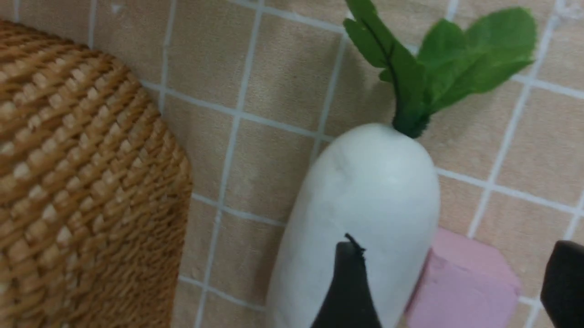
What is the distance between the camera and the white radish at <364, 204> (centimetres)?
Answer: 14.3 centimetres
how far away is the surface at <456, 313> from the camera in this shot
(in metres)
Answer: 0.156 metres
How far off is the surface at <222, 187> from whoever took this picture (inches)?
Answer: 8.0 inches
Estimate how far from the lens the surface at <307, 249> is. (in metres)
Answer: 0.151 metres
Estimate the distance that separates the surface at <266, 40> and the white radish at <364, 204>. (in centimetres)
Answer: 9.0 centimetres
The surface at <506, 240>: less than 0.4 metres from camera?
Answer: Yes
